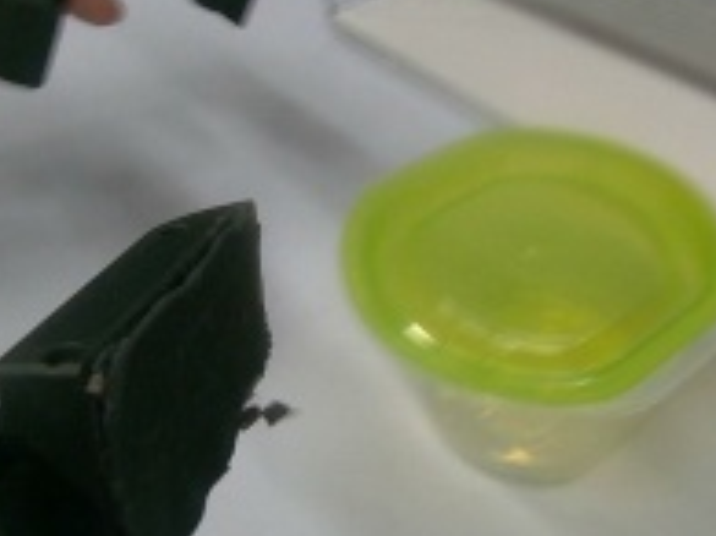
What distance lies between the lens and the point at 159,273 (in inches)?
3.19

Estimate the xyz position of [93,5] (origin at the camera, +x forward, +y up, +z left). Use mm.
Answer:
(287, 91, 89)

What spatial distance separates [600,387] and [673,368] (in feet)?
0.070

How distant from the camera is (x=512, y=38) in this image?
392mm

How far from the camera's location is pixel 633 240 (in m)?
0.214

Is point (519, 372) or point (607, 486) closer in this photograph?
point (519, 372)

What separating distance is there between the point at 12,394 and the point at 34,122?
0.370 m

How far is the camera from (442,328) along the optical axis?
20.1 centimetres

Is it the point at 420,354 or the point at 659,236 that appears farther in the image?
the point at 659,236

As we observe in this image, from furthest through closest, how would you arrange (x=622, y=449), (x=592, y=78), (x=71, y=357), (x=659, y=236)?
(x=592, y=78), (x=622, y=449), (x=659, y=236), (x=71, y=357)

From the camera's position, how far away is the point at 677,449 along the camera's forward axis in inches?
9.04

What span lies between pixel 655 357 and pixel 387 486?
9.4cm

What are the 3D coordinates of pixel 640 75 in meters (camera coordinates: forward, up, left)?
(0.352, 0.090, -0.132)

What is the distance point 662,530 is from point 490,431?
0.190 feet

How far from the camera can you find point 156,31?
46.7cm

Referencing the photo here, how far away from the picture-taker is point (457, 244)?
0.225m

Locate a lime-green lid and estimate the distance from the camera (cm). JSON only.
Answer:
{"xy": [541, 258], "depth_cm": 21.6}

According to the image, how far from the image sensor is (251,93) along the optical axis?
1.338 ft
